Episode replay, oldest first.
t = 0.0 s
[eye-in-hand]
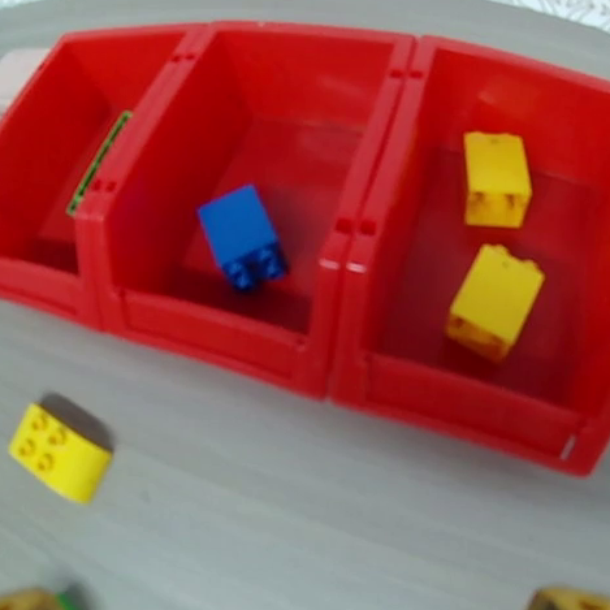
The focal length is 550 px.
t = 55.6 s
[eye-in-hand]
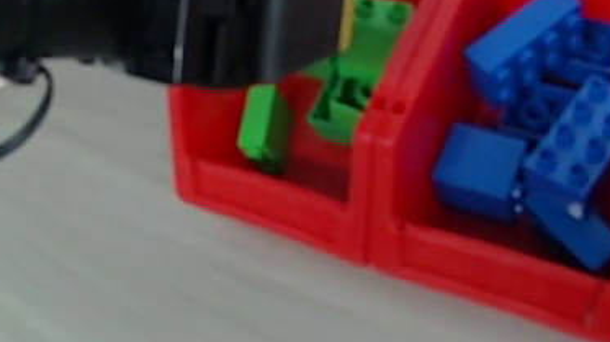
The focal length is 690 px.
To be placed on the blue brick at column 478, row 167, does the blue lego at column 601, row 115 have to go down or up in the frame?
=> Down
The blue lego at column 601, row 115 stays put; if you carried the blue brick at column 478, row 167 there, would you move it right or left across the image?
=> Right
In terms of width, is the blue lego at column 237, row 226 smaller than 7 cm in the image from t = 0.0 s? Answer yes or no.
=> Yes
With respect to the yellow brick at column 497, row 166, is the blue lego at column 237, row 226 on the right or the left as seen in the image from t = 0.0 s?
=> Left
